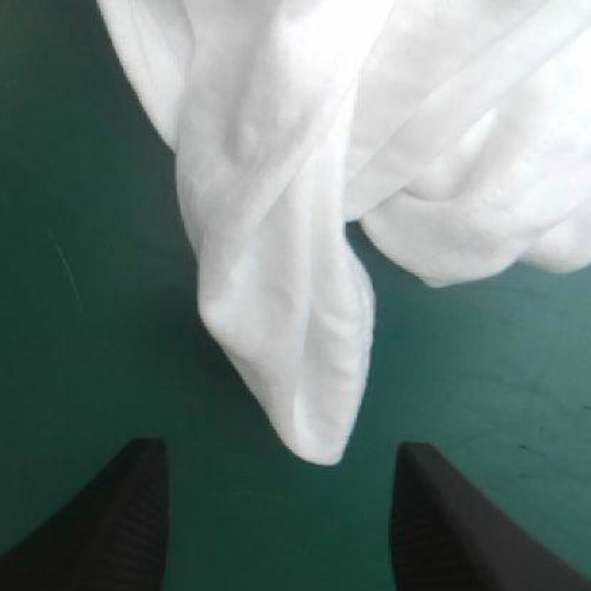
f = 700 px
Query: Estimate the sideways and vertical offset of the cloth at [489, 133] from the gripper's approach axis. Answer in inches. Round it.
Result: 2 in to the right / 2 in up
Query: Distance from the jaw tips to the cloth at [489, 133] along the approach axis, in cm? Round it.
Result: roughly 7 cm
